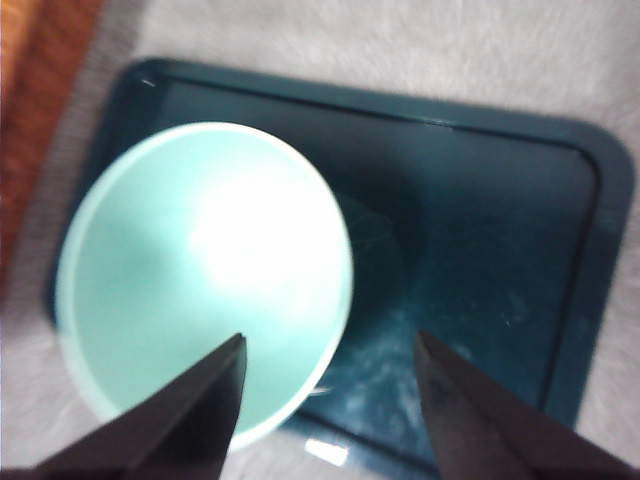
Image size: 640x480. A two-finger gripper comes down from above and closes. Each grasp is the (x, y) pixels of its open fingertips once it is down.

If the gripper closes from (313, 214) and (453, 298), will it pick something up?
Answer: No

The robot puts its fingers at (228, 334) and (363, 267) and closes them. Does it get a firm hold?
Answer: No

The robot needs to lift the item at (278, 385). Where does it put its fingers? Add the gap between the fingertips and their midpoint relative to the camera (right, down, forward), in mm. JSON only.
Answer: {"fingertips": [[238, 247], [258, 124]], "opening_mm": 57, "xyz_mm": [-36, -24, 203]}

